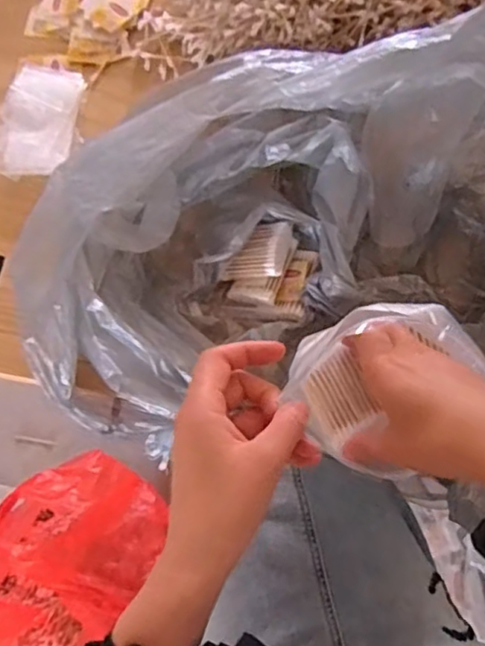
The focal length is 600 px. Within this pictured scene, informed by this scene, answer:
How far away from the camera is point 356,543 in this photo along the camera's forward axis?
508 mm

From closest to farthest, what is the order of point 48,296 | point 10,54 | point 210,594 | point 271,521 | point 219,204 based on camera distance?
point 210,594
point 271,521
point 48,296
point 219,204
point 10,54

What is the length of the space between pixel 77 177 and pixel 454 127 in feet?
1.090

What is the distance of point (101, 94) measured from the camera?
2.399ft

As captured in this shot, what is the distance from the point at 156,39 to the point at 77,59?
0.287 feet

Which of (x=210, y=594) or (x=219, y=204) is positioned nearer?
(x=210, y=594)

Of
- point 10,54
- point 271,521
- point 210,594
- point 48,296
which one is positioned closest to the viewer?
point 210,594

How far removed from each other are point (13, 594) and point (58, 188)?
2.146 ft

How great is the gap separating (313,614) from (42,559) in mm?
523

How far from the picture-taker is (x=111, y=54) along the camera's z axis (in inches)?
29.31

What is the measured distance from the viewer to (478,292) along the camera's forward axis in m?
0.574

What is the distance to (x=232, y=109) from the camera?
570mm

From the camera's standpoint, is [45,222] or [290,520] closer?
[290,520]

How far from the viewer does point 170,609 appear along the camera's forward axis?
0.289 meters

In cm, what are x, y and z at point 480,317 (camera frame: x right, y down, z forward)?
(23.0, -0.5, 56.1)

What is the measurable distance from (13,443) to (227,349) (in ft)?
3.001

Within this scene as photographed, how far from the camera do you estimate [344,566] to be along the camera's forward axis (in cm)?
49.8

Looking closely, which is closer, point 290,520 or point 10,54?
point 290,520

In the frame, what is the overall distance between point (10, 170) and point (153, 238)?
19.3 centimetres

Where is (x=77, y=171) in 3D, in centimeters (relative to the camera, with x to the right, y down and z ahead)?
(-13.8, -12.4, 58.5)

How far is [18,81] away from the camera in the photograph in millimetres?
728

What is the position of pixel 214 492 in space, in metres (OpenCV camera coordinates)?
(-0.014, 0.087, 0.299)

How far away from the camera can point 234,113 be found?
0.572 meters
